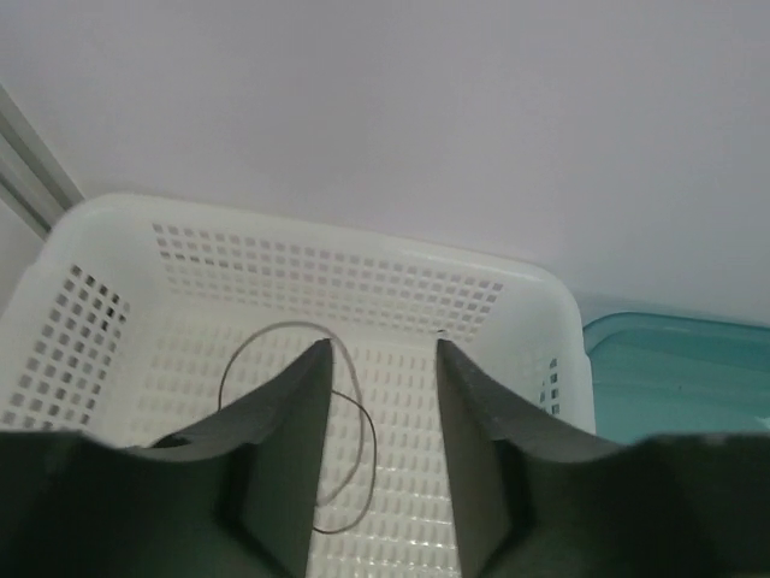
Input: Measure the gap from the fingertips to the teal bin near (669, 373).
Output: 362 millimetres
